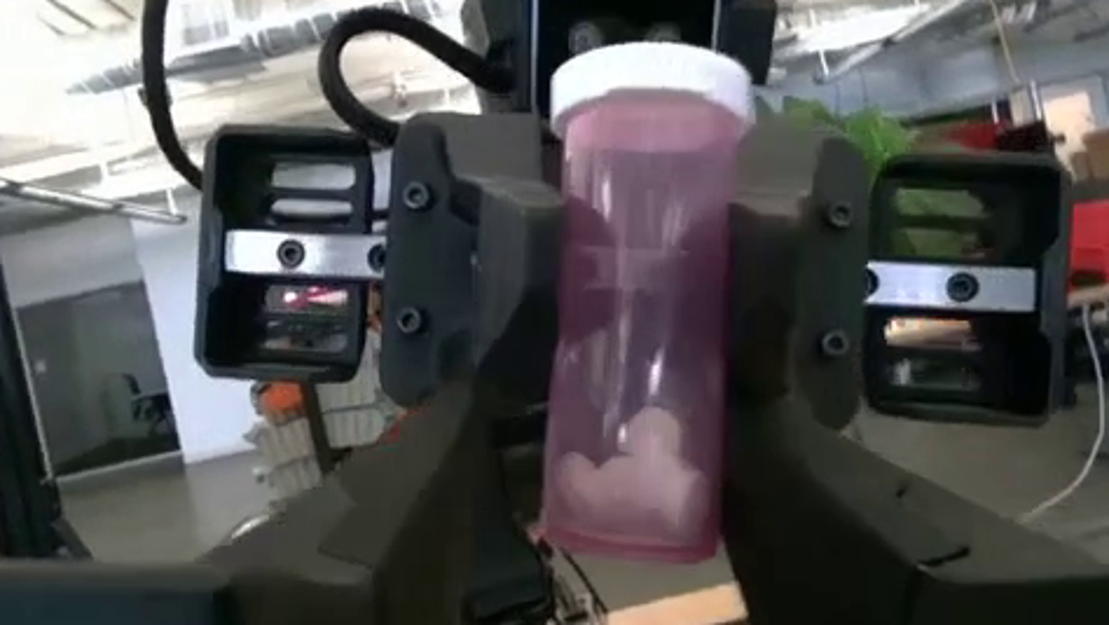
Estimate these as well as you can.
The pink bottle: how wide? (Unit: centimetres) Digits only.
2
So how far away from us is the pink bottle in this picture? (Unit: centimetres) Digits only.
10
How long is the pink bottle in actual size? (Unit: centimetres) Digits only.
7
